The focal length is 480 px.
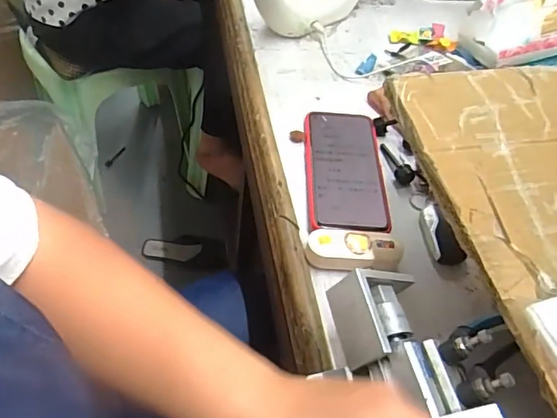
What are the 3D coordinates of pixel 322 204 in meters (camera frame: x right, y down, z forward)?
(0.042, -0.004, 0.467)

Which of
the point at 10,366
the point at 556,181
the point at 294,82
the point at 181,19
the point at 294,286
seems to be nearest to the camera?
the point at 10,366

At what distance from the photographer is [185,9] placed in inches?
33.66

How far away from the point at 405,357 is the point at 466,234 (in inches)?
3.48

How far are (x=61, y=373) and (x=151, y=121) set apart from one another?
50.56 inches

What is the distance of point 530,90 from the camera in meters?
0.408

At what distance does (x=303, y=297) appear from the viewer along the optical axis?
419 mm

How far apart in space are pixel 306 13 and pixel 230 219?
2.340 feet

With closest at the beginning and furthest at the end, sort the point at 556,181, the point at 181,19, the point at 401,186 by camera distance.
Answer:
the point at 556,181, the point at 401,186, the point at 181,19

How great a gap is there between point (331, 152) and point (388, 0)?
12.94 inches

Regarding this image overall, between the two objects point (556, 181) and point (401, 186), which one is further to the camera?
point (401, 186)

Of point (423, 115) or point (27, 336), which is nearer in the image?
point (27, 336)

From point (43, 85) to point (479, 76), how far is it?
2.990 feet

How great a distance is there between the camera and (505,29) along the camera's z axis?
1.949ft

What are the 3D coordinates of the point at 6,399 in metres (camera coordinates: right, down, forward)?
(-0.125, 0.087, 0.216)

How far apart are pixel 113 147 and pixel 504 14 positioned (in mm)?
1106

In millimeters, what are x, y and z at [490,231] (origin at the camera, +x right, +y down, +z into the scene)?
(137, 15, 319)

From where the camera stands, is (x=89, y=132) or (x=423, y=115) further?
(x=89, y=132)

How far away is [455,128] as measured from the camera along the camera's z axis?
1.223 feet

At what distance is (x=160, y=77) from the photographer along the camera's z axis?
39.64 inches

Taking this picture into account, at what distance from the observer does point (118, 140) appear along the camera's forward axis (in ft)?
4.609

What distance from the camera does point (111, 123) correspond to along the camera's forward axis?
1.430 m

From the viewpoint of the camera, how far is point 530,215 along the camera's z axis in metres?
0.332
